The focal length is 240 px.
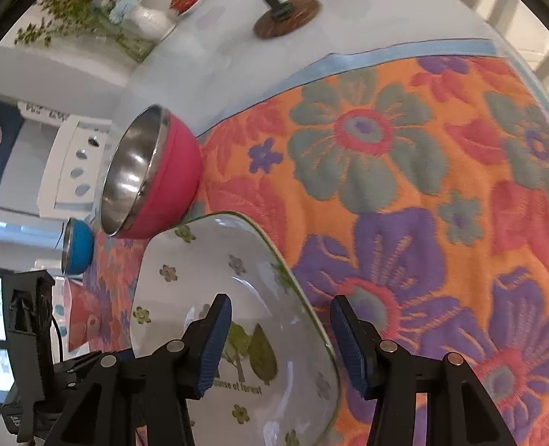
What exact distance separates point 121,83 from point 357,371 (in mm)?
911

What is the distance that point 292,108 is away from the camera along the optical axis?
6.60 inches

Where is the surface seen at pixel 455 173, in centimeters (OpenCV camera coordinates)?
(9.9, -2.9, 9.9)

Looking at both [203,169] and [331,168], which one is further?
[203,169]

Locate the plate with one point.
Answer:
(236, 275)

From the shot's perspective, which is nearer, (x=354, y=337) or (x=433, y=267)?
(x=354, y=337)

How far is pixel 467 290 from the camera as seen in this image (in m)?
0.087

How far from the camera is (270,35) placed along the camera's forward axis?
8.49 inches

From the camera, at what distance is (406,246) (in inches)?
4.35

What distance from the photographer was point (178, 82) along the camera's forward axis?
318 mm

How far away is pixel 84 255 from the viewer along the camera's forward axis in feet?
1.115

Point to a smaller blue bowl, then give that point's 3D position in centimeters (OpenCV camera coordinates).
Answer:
(79, 247), at (-36.6, 3.9, 32.7)

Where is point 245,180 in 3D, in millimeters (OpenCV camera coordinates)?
(-22, -33, 178)

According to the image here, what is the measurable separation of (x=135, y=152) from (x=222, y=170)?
0.112 metres

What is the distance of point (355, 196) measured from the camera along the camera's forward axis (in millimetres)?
132

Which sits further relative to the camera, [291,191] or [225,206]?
[225,206]

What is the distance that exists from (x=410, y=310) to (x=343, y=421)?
3.22 inches

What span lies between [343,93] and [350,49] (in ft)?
0.183

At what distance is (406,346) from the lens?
99 mm
